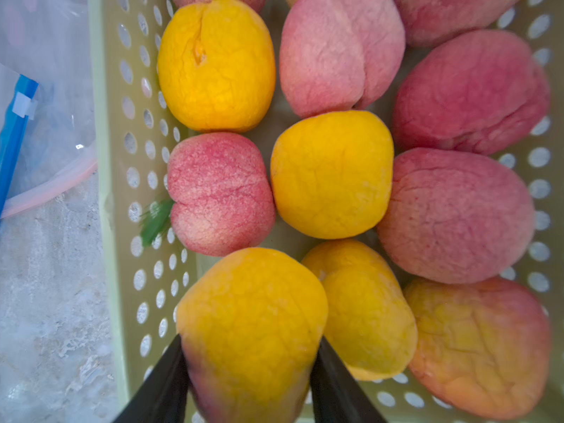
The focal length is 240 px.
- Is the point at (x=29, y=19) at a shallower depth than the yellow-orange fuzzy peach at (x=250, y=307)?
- no
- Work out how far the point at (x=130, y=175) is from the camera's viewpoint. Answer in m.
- 0.105 m
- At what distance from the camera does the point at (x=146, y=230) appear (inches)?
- 4.5 in
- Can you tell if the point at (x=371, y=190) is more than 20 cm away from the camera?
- no
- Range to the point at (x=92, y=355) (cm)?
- 17.7 cm
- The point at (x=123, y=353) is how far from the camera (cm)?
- 9.9 cm
